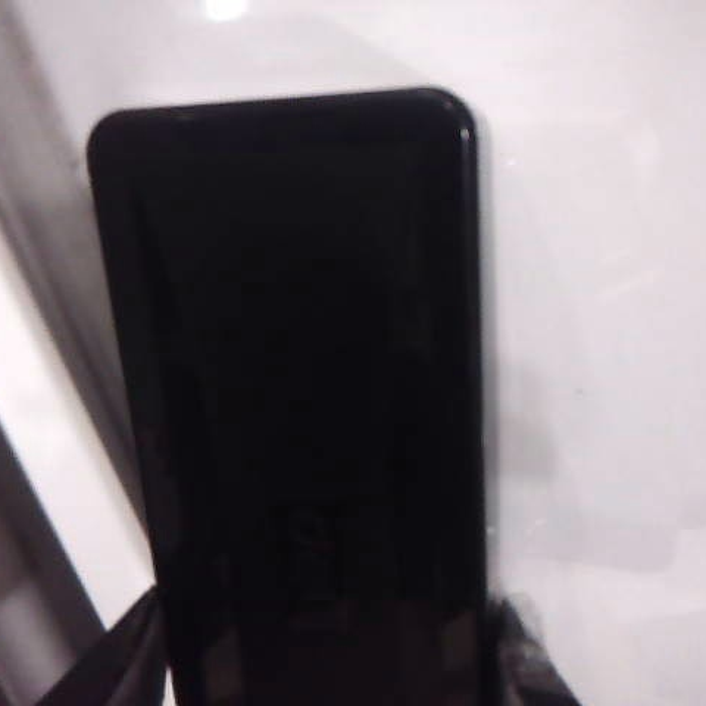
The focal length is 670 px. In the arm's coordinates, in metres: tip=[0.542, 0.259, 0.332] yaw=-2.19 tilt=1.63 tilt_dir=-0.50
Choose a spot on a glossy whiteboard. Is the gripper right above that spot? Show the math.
Glossy whiteboard: at (678, 265)
Where the gripper would land: (180, 666)
Error right in the image ≈ -0.017 m, ignoring height (the point only appears right of the landing spot because of the viewpoint)
Error up in the image ≈ 0.024 m
Image right, in the arm's axes = (cos(yaw), sin(yaw)) = (cos(-2.19), sin(-2.19)) = (-0.580, -0.814)
Image up, in the arm's axes = (-sin(yaw), cos(yaw)) = (0.814, -0.580)
Move = error right × image right + error up × image up = -0.017 × (-0.580, -0.814) + 0.024 × (0.814, -0.580) = (0.029, 0.000) m
Target = tip + move = (0.542, 0.259) + (0.029, 0.000) = (0.571, 0.259) m
Distance to move = √(0.029² + 0.000²) = 0.029 m
Lined up (within 0.02 m)? 0.029 ≥ 0.02, so no
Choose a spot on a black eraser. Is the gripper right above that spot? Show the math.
Black eraser: at (302, 396)
Where the gripper would land: (180, 666)
Error right in the image ≈ -0.026 m, ignoring height (the point only appears right of the landing spot because of the viewpoint)
Error up in the image ≈ 0.014 m
Image right, in the arm's axes = (cos(yaw), sin(yaw)) = (cos(-2.19), sin(-2.19)) = (-0.580, -0.814)
Image up, in the arm's axes = (-sin(yaw), cos(yaw)) = (0.814, -0.580)
Move = error right × image right + error up × image up = -0.026 × (-0.580, -0.814) + 0.014 × (0.814, -0.580) = (0.026, 0.013) m
Target = tip + move = (0.542, 0.259) + (0.026, 0.013) = (0.568, 0.272) m
Distance to move = √(0.026² + 0.013²) = 0.029 m
Lined up (within 0.02 m)? 0.029 ≥ 0.02, so no
